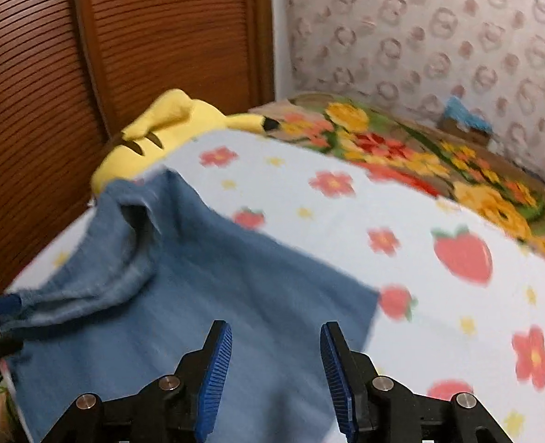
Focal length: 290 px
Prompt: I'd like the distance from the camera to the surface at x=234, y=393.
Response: About 14.4 cm from the camera.

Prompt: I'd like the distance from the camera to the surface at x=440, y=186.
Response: About 84.3 cm from the camera.

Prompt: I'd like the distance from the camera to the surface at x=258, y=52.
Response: About 109.6 cm from the camera.

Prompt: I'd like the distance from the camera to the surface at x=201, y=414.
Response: About 6.3 cm from the camera.

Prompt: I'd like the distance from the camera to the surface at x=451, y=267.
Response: About 21.7 cm from the camera.

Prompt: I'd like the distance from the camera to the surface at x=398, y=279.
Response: About 21.2 cm from the camera.

